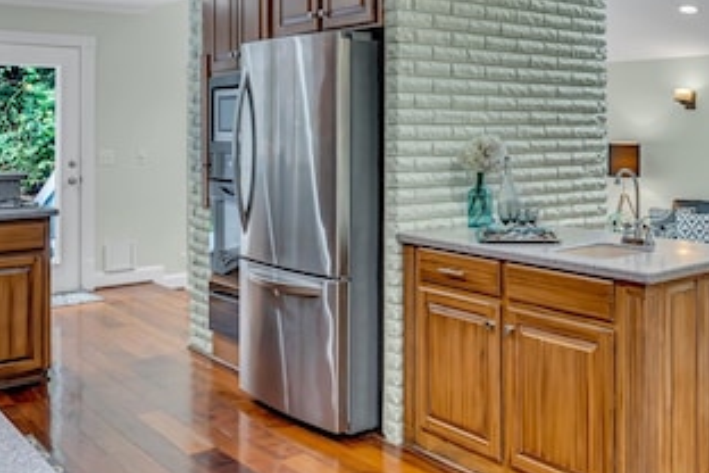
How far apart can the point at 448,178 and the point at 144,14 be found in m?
4.38

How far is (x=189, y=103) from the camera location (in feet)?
17.0

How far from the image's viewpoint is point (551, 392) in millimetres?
2961

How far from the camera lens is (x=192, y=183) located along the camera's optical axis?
518 centimetres

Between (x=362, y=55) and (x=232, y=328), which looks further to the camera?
(x=232, y=328)

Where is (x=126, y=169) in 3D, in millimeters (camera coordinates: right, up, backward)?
(-1885, 573, -7188)

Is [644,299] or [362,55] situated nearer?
[644,299]

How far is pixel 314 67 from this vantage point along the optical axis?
3615mm

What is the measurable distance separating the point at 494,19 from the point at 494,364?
160 cm

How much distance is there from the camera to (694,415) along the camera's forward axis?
2.81m

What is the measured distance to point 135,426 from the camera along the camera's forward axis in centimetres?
399

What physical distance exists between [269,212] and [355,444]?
3.64 ft

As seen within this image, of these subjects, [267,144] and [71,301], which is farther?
[71,301]

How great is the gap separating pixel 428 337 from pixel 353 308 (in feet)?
1.22

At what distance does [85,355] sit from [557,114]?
10.1ft

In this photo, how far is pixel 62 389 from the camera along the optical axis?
4540mm

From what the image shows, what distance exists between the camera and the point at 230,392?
4.47 metres

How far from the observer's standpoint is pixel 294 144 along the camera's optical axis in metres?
3.77

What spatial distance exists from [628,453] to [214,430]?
6.34 ft

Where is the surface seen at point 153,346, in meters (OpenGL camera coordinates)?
(-1.21, -0.66, -5.38)

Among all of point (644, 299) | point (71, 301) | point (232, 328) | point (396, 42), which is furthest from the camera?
point (71, 301)

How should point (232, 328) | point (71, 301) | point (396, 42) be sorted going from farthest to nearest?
1. point (71, 301)
2. point (232, 328)
3. point (396, 42)

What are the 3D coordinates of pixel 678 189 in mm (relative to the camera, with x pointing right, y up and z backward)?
(3106, 440, -7830)
